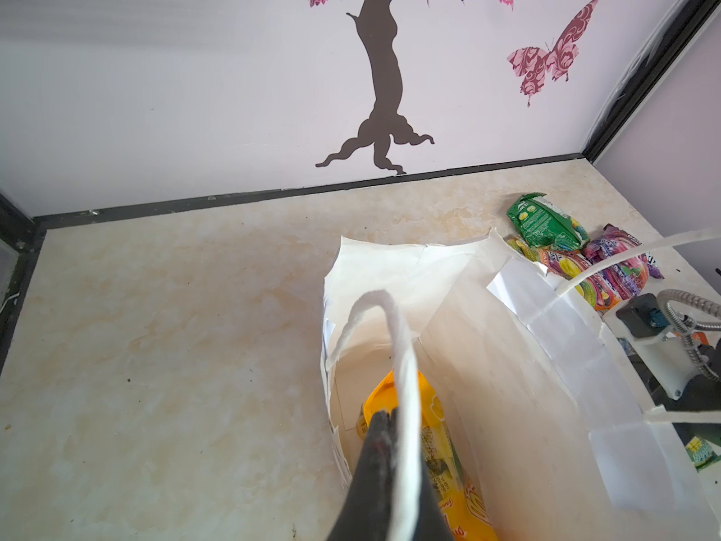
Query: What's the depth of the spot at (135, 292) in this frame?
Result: It's about 17.5 inches away.
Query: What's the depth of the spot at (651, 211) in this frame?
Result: It's about 26.3 inches away.
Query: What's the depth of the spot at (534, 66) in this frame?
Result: It's about 22.0 inches away.
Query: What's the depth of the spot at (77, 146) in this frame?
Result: It's about 17.6 inches away.
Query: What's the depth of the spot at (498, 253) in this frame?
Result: It's about 8.4 inches away.
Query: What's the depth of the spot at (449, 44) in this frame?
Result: It's about 19.0 inches away.
